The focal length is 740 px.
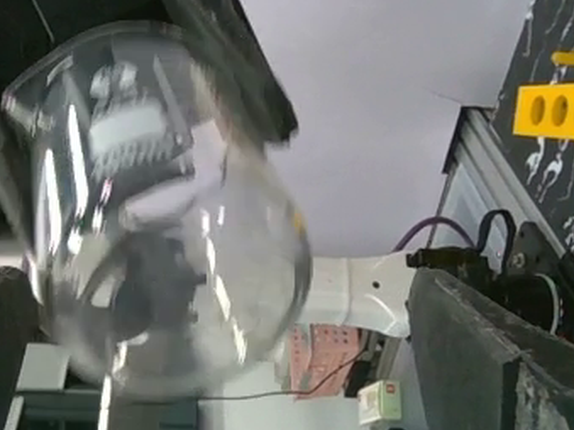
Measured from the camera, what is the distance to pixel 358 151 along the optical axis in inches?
37.00

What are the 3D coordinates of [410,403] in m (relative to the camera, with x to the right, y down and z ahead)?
(0.174, 0.267, 1.057)

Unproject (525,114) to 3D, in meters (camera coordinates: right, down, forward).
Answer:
(0.185, -0.078, 0.575)

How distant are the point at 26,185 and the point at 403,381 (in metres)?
0.972

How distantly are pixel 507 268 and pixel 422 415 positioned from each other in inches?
12.86

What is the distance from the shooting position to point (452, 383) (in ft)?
0.396

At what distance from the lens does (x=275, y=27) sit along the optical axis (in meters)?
0.833

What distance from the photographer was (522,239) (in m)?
0.743

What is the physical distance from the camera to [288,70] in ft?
2.837

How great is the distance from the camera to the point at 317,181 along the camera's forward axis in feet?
3.157

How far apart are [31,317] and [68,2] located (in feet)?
0.396

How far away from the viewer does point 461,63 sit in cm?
87.9

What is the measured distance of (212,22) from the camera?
0.632 feet

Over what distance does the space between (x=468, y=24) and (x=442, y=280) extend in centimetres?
77.6

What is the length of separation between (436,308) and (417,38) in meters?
0.766

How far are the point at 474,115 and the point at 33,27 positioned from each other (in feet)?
2.426

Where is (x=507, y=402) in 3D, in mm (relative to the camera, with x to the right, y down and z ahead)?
(28, 24, 96)

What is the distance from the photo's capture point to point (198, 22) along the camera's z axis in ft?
0.640
